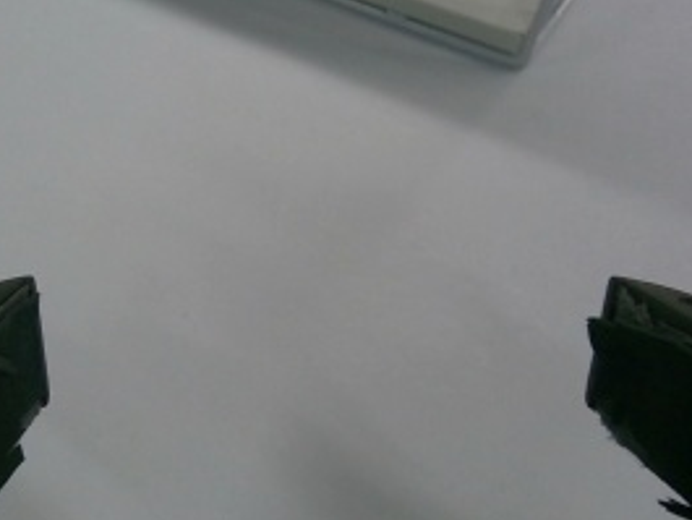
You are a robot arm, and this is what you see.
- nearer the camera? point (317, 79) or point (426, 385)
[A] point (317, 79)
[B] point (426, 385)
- [B] point (426, 385)
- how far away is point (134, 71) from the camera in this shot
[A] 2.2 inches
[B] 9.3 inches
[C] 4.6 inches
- [B] 9.3 inches
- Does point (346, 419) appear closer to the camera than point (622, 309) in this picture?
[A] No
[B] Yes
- [A] No
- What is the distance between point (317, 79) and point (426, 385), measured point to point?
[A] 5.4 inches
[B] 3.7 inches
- [A] 5.4 inches
